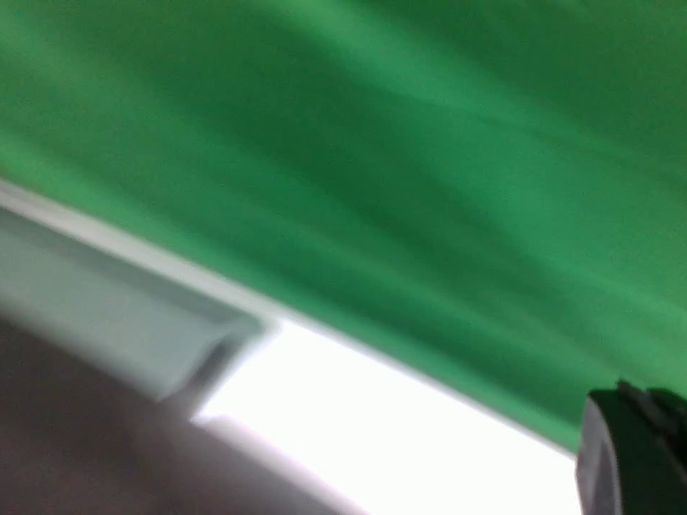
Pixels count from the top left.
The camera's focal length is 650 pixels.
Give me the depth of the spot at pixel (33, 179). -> 366 mm
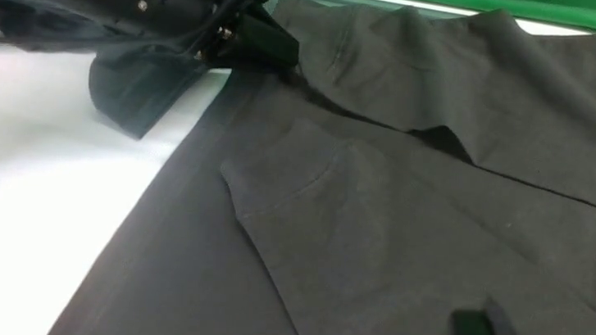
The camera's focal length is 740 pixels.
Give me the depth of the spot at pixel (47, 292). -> 538 mm
